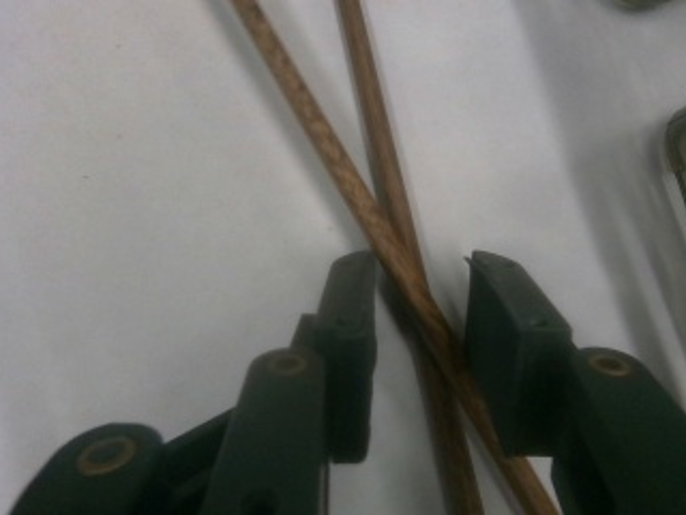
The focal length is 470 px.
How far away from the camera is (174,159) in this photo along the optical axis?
11.5 centimetres

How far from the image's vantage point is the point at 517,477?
0.095 m

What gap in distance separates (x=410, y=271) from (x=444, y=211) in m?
0.022

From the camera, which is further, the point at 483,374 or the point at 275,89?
the point at 275,89

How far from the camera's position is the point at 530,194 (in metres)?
0.113

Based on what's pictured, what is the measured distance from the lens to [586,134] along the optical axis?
4.49 inches

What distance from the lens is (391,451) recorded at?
0.109 metres

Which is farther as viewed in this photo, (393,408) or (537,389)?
(393,408)

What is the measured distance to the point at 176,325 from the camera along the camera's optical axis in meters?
0.112

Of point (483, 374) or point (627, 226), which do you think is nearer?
point (483, 374)

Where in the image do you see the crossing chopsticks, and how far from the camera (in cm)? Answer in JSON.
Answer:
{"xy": [303, 86], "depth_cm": 11.4}

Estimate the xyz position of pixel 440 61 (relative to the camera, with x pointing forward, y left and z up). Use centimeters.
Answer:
(11.6, -2.5, 5.0)

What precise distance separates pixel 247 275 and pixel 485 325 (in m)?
0.058

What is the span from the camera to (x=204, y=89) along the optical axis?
4.58 inches

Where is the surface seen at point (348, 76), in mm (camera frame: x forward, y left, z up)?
(116, -2, 45)

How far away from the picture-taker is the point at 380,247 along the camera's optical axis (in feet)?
0.348

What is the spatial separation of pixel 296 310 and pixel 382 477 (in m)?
0.044

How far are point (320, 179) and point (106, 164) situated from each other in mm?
51
